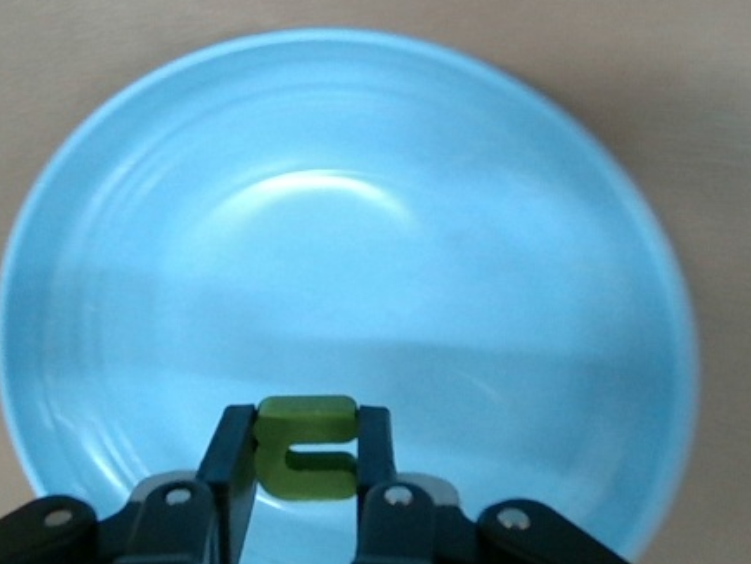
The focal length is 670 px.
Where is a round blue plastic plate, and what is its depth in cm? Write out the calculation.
Location: (353, 213)
Endpoints: (6, 255), (687, 308)
Size in the image = √((687 - 6)² + (308 - 255)²) = 683 px
Actual size ≈ 18.8 cm
Depth = focal length · actual size / size in the image = 670 · 18.8 / 683 = 18.4 cm
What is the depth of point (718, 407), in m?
0.204
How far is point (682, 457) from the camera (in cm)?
20.9
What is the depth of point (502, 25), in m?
0.190
